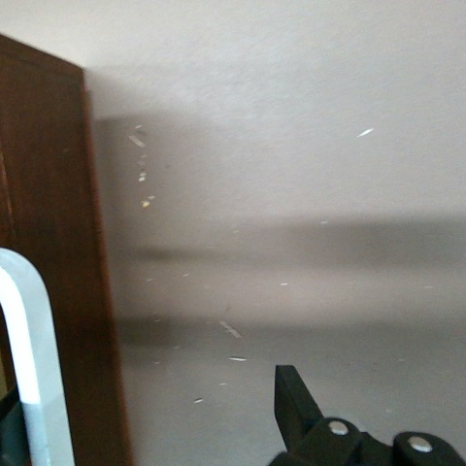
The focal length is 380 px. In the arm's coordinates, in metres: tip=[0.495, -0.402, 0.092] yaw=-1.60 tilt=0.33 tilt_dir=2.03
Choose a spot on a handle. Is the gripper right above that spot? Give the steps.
Handle: at (30, 340)
Going straight down, the gripper lands at: (216, 293)
Gap right in the picture ≈ -0.027 m
Gap up in the picture ≈ 0.039 m (measured in the arm's xy plane; from this camera angle, the point appears below the landing spot)
Picture right, in the arm's axes = (cos(yaw), sin(yaw)) = (cos(-1.60), sin(-1.60)) = (-0.029, -1.000)
Picture up, in the arm's axes = (-sin(yaw), cos(yaw)) = (1.000, -0.029)
Move = gap right × picture right + gap up × picture up = -0.027 × (-0.029, -1.000) + 0.039 × (1.000, -0.029) = (0.040, 0.026) m
Goal = tip + move = (0.495, -0.402) + (0.040, 0.026) = (0.535, -0.376) m
Distance to move = √(0.040² + 0.026²) = 0.048 m
Lined up (within 0.02 m)? 0.048 ≥ 0.02, so no
